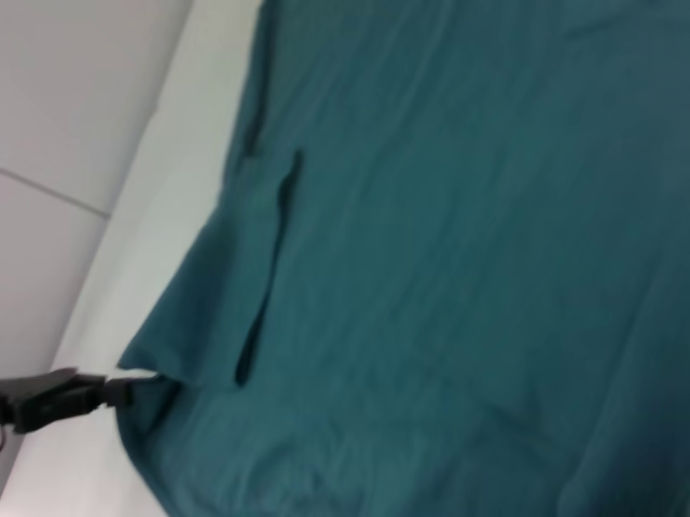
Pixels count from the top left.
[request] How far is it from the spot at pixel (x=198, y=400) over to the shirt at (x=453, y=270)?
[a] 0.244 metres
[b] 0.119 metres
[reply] [a] 0.244 metres
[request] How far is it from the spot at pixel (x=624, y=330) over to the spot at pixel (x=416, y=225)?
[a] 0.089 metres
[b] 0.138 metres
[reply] [b] 0.138 metres
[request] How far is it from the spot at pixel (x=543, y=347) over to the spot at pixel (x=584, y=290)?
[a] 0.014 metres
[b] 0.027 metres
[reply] [b] 0.027 metres
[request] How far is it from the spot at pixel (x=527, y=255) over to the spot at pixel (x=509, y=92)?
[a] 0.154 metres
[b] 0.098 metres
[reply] [b] 0.098 metres
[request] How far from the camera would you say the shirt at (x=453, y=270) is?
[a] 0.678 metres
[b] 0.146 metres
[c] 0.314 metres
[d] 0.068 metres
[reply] [c] 0.314 metres
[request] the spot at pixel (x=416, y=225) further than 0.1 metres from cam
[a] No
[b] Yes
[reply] [b] Yes
